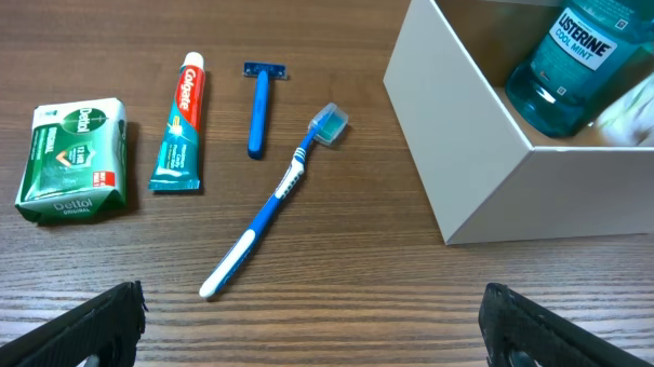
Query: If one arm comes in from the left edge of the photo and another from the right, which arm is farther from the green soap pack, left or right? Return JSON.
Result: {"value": "right"}
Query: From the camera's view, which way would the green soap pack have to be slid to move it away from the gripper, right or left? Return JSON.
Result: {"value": "left"}
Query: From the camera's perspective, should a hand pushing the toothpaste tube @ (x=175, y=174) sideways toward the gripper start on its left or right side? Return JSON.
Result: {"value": "left"}
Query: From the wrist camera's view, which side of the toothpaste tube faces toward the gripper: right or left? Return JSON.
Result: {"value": "right"}
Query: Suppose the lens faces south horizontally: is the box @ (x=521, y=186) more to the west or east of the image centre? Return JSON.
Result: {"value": "west"}
